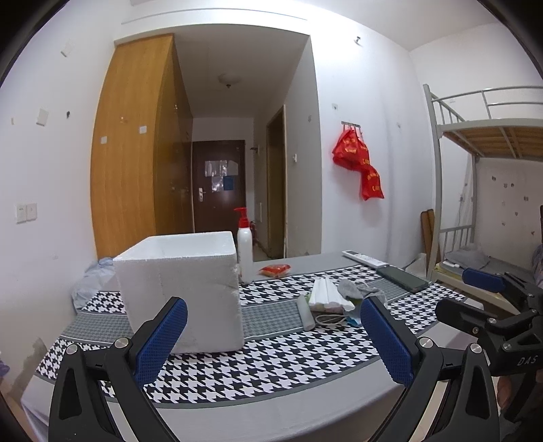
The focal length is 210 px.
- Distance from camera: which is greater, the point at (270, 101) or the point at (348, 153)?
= point at (270, 101)
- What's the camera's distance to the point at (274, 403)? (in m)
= 0.19
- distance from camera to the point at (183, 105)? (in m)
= 2.27
